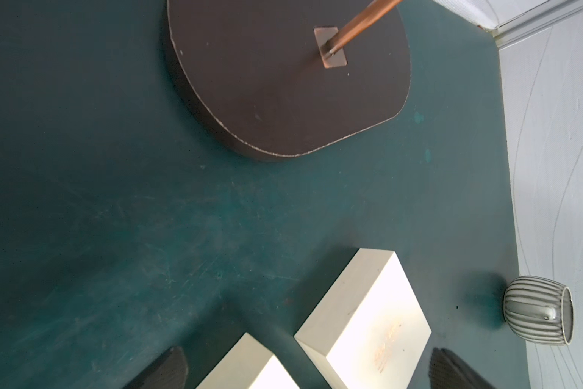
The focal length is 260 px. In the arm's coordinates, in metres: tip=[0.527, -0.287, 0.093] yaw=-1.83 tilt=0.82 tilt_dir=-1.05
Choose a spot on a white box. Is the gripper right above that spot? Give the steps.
White box: at (364, 334)
Where the gripper would land: (234, 317)
Offset right in the image: about 0.077 m
Offset up in the image: about -0.016 m
Image right, in the arm's axes = (cos(yaw), sin(yaw)) = (cos(-1.83), sin(-1.83)) = (-0.256, -0.967)
Image up, in the arm's axes = (-sin(yaw), cos(yaw)) = (0.967, -0.256)
Move = offset right * image right + offset up * image up = 0.077 * (-0.256, -0.967) + (-0.016) * (0.967, -0.256) = (-0.035, -0.070) m
Target = tip + move = (0.527, -0.287) + (-0.035, -0.070) = (0.492, -0.357) m
Distance to move = sqrt((-0.035)^2 + (-0.070)^2) = 0.078 m
Lined up (within 0.02 m)? 0.078 >= 0.02, so no
